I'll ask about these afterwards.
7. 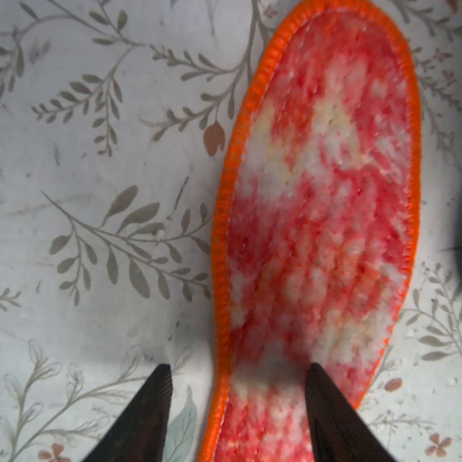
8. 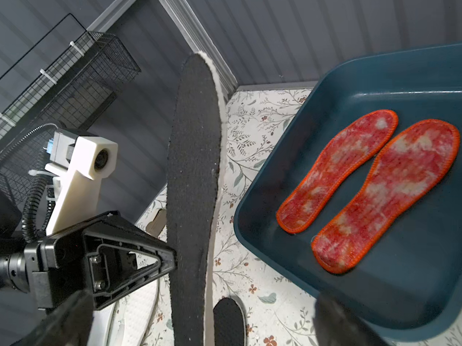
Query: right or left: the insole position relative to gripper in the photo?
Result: Right
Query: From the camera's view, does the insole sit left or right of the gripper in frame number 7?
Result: Right
